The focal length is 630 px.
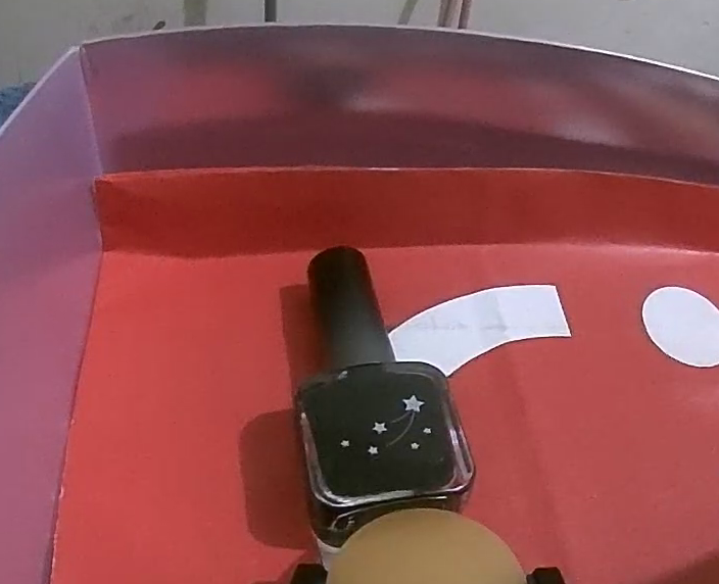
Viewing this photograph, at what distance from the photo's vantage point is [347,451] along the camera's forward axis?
12.2cm

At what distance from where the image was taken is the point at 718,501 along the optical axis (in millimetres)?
138

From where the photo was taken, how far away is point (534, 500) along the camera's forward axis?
0.450 feet

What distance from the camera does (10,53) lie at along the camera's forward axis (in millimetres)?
1183

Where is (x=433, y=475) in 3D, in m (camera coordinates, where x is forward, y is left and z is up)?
(0.119, -0.014, -0.036)

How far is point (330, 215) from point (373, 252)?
0.018 m

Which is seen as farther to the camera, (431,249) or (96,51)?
(431,249)

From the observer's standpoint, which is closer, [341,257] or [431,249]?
[341,257]

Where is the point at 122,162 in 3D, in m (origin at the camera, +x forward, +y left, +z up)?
(0.177, 0.070, 0.041)

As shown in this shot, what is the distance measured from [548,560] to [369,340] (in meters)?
0.065

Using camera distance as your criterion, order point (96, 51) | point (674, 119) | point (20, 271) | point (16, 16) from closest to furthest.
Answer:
point (20, 271) → point (96, 51) → point (674, 119) → point (16, 16)

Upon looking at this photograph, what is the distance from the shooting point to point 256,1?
1.200m

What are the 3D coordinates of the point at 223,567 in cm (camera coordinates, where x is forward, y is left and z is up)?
(12.0, 3.0, -5.6)

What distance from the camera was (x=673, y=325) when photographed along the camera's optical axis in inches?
7.13

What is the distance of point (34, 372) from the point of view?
130 mm

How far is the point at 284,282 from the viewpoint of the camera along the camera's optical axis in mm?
180

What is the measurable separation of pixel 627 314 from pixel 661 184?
47mm

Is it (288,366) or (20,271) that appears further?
(288,366)

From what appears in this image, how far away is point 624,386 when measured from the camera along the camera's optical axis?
163 mm

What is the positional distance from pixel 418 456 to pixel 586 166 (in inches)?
4.70

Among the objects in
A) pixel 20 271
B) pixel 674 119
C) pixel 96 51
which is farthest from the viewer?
pixel 674 119

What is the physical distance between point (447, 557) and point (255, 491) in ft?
0.158
